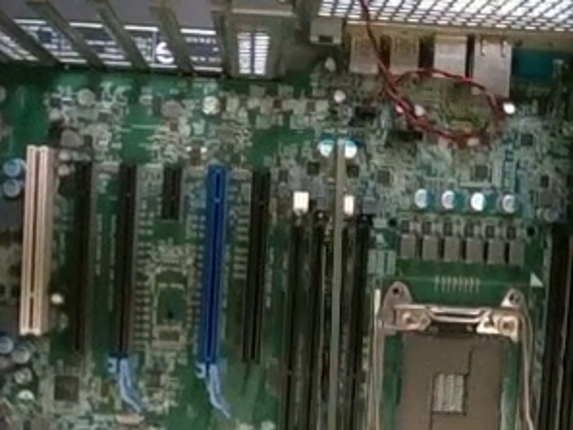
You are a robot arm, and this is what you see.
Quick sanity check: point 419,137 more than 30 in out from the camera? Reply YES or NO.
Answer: NO
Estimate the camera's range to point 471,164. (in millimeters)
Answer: 366 mm
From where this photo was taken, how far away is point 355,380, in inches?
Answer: 14.2 in
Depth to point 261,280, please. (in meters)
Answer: 0.353 m
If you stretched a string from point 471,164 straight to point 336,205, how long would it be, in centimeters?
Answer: 6.8 cm
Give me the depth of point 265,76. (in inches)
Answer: 13.9 in
